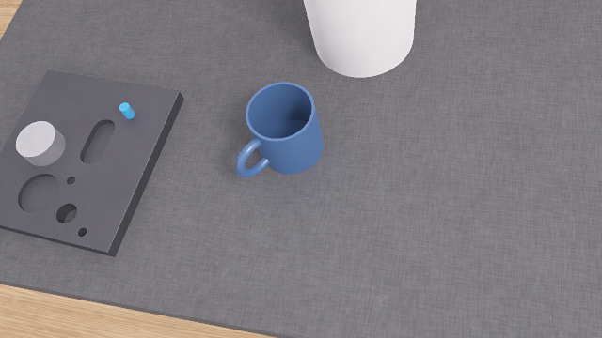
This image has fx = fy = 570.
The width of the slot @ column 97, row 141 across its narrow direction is 29 mm.
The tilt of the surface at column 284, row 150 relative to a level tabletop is 90°.
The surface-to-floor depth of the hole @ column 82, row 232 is 11 mm.
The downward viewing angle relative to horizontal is 61°.
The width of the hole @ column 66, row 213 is 25 mm.
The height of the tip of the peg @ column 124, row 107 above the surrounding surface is 17 mm.
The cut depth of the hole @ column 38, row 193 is 7 mm.
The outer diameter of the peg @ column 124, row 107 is 12 mm.
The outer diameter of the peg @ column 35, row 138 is 49 mm.
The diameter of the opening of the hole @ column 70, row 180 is 11 mm.
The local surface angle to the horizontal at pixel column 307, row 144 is 90°.
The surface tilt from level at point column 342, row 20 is 89°.
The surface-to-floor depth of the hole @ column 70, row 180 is 6 mm.
